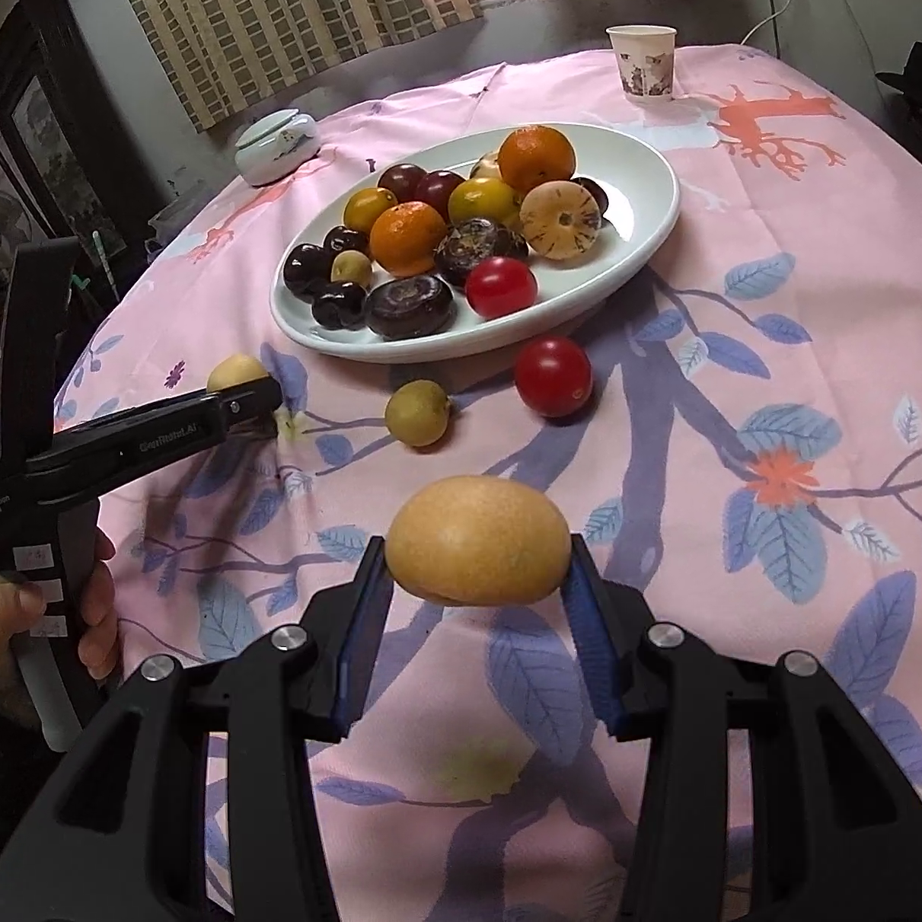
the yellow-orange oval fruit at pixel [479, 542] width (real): 3.0 centimetres.
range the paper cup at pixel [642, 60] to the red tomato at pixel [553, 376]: 40.0 centimetres.
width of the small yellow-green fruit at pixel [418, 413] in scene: 2.8 centimetres.
